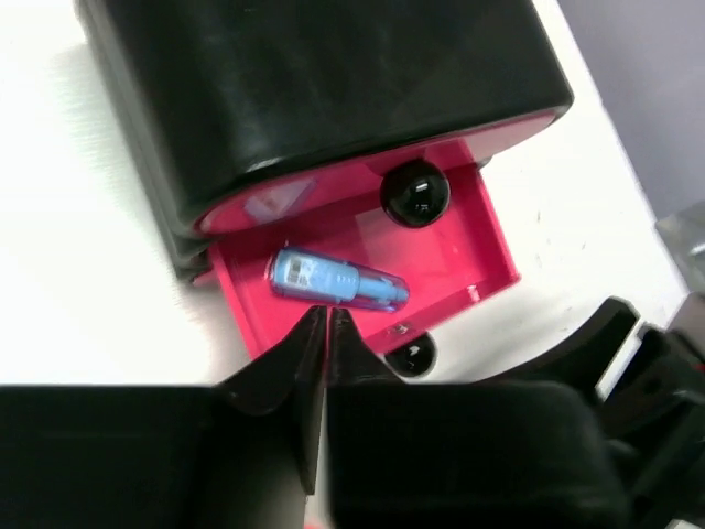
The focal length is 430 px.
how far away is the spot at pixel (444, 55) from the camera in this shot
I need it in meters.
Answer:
0.171 meters
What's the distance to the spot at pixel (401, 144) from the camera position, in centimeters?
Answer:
15.9 centimeters
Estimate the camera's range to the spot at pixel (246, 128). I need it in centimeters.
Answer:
13.8 centimeters
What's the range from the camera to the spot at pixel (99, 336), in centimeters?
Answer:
26.9 centimeters
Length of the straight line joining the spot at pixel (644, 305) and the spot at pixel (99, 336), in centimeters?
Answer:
50.3 centimeters
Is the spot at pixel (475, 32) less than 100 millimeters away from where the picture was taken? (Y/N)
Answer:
N
